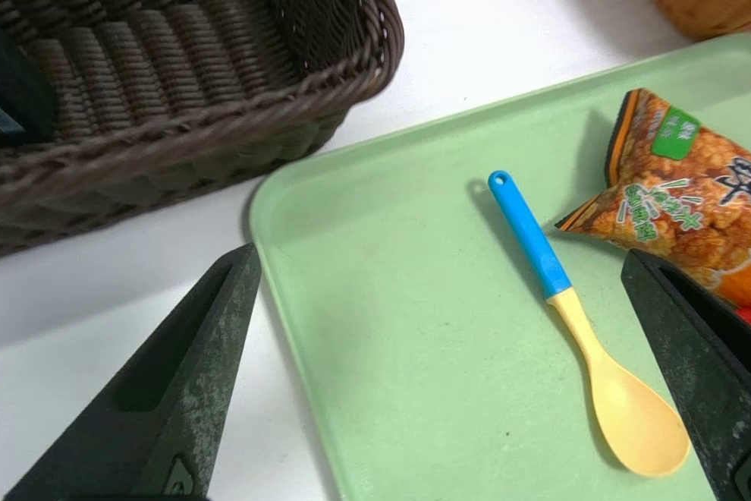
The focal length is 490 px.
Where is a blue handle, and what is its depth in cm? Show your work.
Location: (533, 241)
Edges: (497, 171), (559, 292)
Span in the image = √((559 − 497)² + (292 − 171)²) = 136 px
Real span ≈ 7.7 cm
Distance from the camera = focal length × real span ÷ span in the image = 490 × 7.7 ÷ 136 = 27.7 cm
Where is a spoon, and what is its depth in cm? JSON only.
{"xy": [644, 431], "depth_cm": 25.0}
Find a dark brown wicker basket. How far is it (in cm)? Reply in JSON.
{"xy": [209, 86], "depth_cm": 29.8}
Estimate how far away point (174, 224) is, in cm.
27.9
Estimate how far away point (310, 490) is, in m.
0.238
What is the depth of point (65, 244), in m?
0.271
